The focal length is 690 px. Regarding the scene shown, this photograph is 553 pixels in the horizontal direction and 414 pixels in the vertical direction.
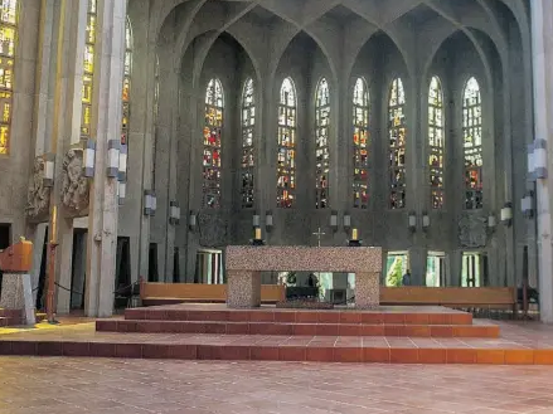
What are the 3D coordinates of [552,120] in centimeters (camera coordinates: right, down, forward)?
(661, -209, 1641)

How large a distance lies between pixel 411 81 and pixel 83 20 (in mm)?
15017

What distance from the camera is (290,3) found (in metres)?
27.3

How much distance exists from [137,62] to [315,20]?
8.31 m

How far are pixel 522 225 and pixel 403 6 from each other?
952 cm

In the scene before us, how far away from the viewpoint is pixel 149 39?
2349 cm

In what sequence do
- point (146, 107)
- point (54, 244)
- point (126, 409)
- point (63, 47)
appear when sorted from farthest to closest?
point (146, 107) > point (63, 47) > point (54, 244) > point (126, 409)

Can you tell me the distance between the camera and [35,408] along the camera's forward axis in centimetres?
483

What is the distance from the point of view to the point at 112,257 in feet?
54.1

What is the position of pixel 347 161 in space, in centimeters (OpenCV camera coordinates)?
(289, -186, 2816)

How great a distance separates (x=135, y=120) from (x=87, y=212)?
6.63 m

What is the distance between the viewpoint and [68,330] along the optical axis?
1081 centimetres

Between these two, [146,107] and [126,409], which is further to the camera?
[146,107]

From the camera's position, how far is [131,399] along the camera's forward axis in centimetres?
530

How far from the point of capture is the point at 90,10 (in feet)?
68.9

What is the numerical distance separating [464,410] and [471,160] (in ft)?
80.1

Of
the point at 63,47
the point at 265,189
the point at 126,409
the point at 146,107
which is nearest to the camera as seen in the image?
the point at 126,409

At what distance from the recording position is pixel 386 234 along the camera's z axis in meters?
28.3

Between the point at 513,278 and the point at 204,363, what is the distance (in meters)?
19.1

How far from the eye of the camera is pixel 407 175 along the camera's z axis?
91.9 ft

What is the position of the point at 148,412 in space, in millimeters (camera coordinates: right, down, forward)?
(-878, 1402, 4767)

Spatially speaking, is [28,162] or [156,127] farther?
[156,127]

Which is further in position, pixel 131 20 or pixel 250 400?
pixel 131 20
